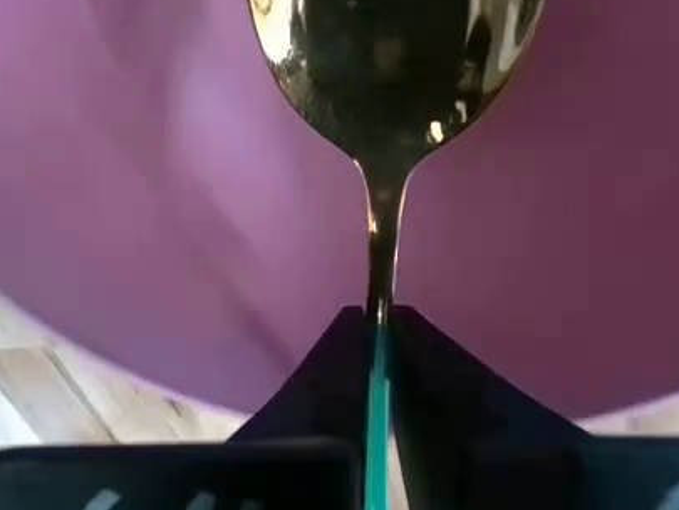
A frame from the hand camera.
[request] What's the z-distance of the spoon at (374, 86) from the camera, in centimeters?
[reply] around 9.6 cm
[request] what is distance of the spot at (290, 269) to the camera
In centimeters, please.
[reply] around 12.3 cm
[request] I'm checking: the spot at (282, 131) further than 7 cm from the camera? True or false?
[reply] true
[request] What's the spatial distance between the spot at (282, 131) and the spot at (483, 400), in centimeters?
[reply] around 8.4 cm
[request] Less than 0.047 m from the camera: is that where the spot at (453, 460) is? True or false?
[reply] false
